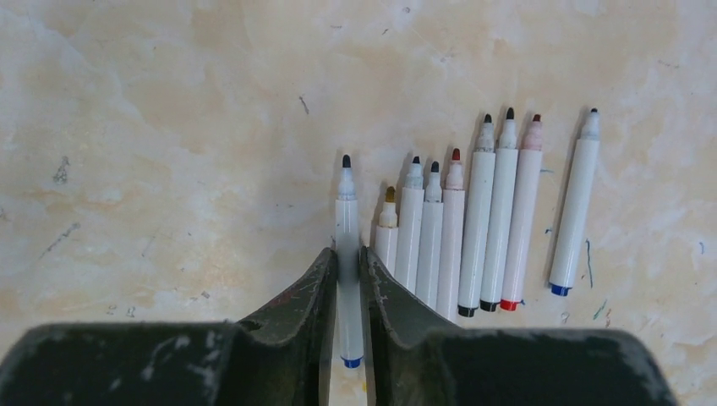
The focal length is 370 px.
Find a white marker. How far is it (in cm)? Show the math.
Location: (571, 233)
Edge pixels: (559, 295), (594, 108)
Span in the image = √((594 - 559)² + (295 - 108)²) = 190 px
Physical span ≈ 8.5 cm
Distance from the camera = focal length · physical span / span in the image = 370 · 8.5 / 190 = 16.6 cm
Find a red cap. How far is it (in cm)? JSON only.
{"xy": [509, 306], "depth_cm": 16.1}
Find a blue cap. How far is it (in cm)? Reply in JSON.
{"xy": [559, 291], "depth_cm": 16.6}
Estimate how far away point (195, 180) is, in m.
0.139
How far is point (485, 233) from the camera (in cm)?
15.8
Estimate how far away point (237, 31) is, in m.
0.135
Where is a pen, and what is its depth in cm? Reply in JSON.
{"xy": [347, 205], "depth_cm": 14.3}
